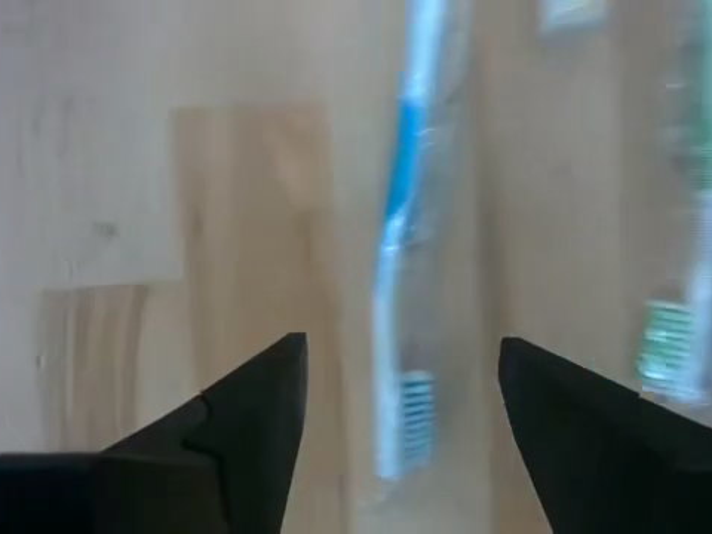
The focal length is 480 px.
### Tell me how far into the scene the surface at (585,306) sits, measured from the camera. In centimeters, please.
15 centimeters.

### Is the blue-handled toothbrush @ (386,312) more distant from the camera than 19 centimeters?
No.

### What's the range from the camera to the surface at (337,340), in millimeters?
144 millimeters.

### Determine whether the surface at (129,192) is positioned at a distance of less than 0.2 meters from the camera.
Yes.

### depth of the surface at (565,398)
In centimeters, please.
8 centimeters.

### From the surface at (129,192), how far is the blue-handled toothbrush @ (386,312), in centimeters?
8 centimeters.

